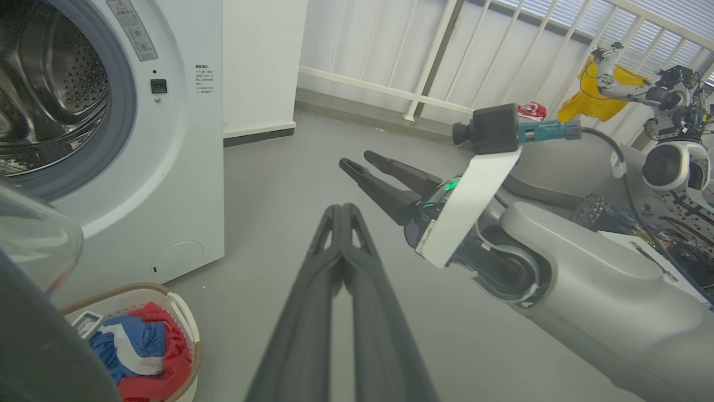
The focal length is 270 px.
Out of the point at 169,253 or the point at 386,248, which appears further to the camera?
the point at 386,248

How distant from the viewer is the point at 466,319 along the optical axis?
777mm

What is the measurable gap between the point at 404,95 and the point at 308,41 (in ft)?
2.444

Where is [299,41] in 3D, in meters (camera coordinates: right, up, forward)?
(-0.244, 0.679, 1.217)

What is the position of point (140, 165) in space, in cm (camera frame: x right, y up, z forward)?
(-36.6, 4.8, 46.4)

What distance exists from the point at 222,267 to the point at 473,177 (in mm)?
739

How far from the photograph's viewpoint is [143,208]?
49.1 centimetres

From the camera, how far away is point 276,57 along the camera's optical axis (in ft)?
3.853

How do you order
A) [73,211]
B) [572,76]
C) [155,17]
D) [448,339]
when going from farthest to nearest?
[572,76], [448,339], [73,211], [155,17]

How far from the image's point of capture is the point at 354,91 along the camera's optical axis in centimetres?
204.2

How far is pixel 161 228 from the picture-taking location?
1.782 ft

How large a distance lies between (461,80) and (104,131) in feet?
6.461

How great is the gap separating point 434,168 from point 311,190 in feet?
2.516

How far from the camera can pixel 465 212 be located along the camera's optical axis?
171 millimetres

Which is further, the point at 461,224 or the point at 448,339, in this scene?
the point at 448,339

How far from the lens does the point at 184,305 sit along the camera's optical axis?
47.5 centimetres

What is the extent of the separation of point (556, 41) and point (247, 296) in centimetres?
216.6

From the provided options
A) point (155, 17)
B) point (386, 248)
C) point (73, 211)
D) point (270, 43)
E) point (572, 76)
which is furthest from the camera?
point (572, 76)

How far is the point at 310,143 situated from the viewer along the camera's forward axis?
143.5cm

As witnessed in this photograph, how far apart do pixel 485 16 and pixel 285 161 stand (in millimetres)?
1494

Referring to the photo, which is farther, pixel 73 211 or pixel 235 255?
pixel 235 255

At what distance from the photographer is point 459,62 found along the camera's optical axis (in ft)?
5.920

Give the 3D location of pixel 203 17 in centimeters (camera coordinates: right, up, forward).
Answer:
(-22.2, 26.0, 39.6)
